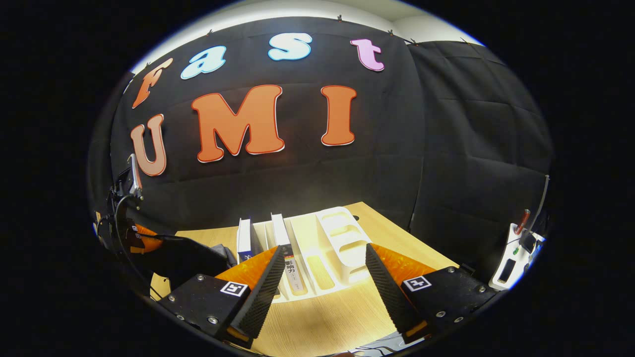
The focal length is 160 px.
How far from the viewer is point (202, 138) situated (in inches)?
20.06

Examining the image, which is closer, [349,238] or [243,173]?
[349,238]

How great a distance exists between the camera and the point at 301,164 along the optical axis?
71.5cm

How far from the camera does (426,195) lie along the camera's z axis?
89.5 centimetres

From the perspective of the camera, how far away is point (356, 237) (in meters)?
0.413

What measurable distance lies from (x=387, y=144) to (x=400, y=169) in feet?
0.707

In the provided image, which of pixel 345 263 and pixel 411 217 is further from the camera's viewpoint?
pixel 411 217

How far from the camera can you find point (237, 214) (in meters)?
0.698

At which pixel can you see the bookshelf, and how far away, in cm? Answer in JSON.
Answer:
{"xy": [340, 238], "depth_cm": 42.9}

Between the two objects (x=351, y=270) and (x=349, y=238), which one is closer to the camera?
(x=351, y=270)

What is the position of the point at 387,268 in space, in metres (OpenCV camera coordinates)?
(0.049, 0.068, 0.089)

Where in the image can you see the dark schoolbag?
[193,258]

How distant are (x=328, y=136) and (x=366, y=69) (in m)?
0.517

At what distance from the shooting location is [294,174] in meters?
0.717

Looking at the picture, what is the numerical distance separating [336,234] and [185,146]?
719 millimetres

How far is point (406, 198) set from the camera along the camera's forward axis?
1016 millimetres

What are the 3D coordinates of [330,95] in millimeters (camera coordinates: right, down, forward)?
(58, -461, 645)

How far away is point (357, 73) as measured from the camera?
63.5cm

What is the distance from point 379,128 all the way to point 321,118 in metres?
0.342
